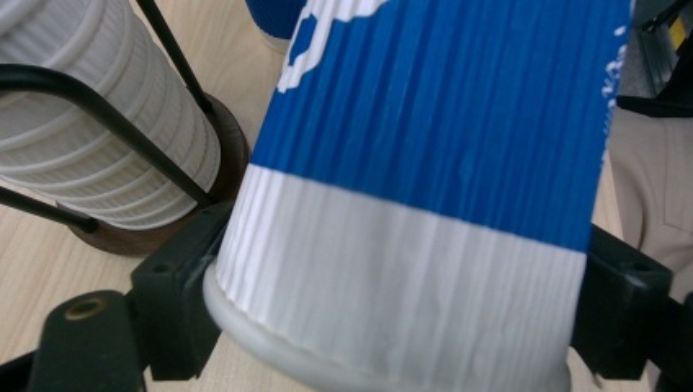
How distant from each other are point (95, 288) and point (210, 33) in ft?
0.599

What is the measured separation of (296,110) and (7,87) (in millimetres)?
77

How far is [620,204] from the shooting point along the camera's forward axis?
303 mm

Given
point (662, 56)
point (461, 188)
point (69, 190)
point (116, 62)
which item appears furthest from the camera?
point (662, 56)

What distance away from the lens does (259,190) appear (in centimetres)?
6.2

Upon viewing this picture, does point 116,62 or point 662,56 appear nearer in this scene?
point 116,62

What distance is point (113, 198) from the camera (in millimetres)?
149

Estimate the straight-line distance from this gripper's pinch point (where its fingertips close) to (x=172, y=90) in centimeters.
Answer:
10.4

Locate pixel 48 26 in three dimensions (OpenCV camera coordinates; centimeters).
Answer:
(-7.6, -4.3, 9.0)

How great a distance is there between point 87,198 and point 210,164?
0.193ft

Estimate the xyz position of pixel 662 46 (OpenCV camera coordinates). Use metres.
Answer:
(0.894, -0.424, 0.998)

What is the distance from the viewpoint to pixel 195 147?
6.75 inches

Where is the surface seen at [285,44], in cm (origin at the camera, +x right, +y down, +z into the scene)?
(-4.2, -10.2, 23.8)

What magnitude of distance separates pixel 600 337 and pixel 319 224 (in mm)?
58

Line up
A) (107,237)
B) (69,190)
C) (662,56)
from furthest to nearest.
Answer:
1. (662,56)
2. (107,237)
3. (69,190)

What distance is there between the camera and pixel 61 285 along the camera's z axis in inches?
7.40

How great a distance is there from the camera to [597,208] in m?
0.211

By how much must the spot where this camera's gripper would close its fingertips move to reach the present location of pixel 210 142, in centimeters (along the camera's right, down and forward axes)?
(-8.3, -3.6, 7.5)

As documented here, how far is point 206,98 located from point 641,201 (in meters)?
0.356

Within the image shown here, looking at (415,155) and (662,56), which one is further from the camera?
(662,56)

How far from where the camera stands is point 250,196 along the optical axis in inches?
2.52

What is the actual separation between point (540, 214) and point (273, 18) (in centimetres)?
21.0

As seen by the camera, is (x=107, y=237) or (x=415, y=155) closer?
(x=415, y=155)

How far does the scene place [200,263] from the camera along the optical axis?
0.071 m

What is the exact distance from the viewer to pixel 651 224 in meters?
0.297

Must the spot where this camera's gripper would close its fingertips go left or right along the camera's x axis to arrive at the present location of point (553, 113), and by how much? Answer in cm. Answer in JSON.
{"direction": "right", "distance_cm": 2.2}

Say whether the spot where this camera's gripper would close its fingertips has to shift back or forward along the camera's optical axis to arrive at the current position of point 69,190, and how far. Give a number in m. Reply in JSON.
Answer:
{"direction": "forward", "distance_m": 0.022}
